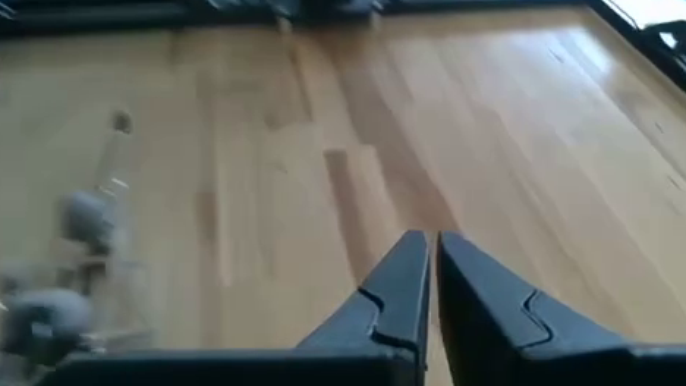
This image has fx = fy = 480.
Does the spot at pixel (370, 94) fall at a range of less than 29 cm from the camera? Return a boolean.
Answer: false
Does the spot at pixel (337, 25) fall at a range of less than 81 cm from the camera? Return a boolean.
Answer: true
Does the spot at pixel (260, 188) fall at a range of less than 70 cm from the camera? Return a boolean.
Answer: true
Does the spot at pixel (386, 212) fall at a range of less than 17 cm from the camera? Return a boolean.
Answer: false
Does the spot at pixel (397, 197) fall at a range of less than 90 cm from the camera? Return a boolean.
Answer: true
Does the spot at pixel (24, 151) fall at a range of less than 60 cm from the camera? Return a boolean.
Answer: true
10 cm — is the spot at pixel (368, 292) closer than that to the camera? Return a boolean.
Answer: true
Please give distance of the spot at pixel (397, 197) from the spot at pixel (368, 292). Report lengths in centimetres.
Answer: 31.0
